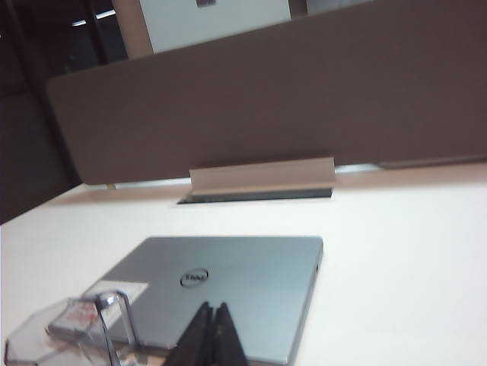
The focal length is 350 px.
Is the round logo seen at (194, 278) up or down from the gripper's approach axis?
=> Move the gripper down.
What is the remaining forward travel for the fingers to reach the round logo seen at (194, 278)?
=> 0.276 m or so.
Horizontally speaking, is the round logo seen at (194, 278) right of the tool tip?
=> no
